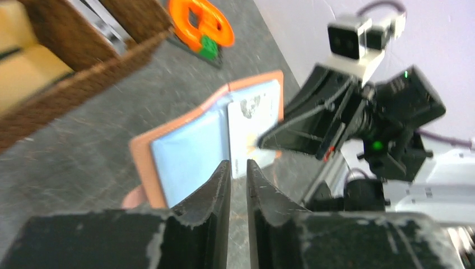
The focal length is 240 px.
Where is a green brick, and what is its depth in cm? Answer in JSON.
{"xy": [208, 51], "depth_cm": 42.8}
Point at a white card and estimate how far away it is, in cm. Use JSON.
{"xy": [252, 112], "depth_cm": 22.7}
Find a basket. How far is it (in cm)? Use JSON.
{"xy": [65, 33], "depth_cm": 24.1}
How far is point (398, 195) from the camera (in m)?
0.417
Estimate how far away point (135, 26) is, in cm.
33.5
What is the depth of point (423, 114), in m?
0.289
